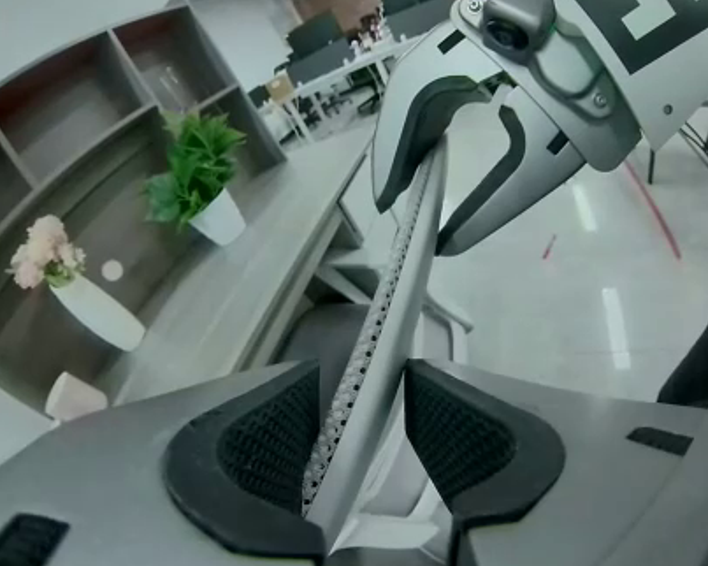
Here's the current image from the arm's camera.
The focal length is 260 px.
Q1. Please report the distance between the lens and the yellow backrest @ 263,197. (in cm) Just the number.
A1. No yellow backrest in this image

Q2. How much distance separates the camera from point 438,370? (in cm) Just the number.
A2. 10.5

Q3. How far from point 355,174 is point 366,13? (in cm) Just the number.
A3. 513.2

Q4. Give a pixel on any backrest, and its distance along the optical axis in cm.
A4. 404,271, 12.3cm

